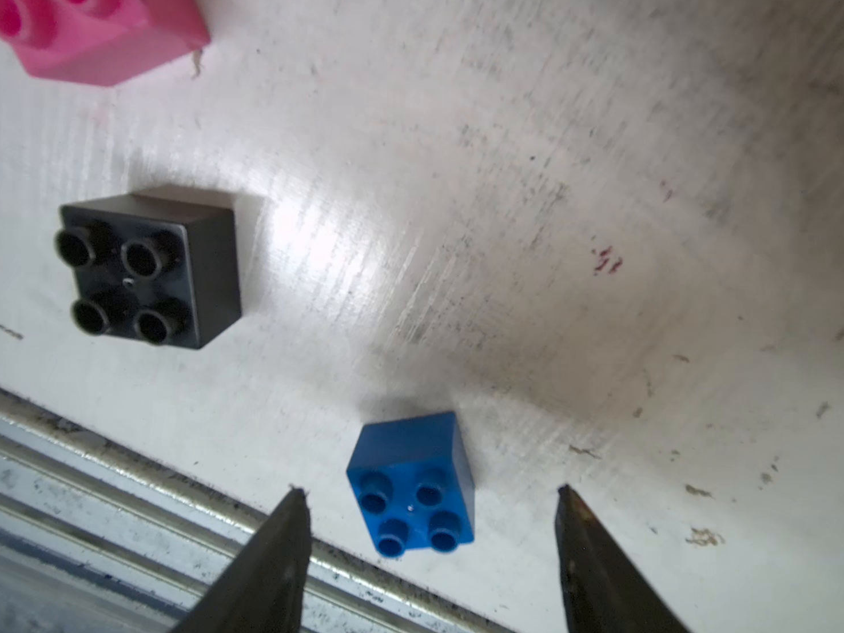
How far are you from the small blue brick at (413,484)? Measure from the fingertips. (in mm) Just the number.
15
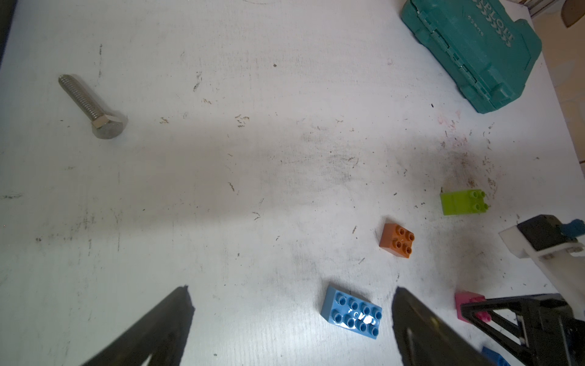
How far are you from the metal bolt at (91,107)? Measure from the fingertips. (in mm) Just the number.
244
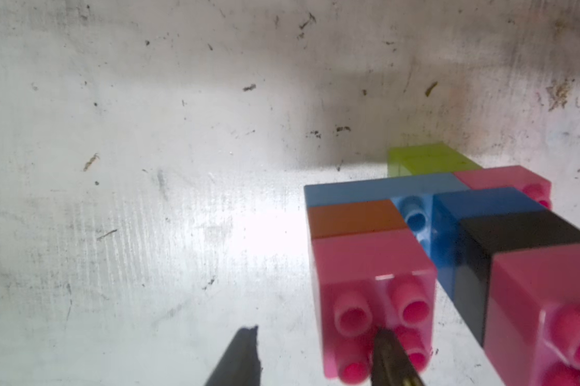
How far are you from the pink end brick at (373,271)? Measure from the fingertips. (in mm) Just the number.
27
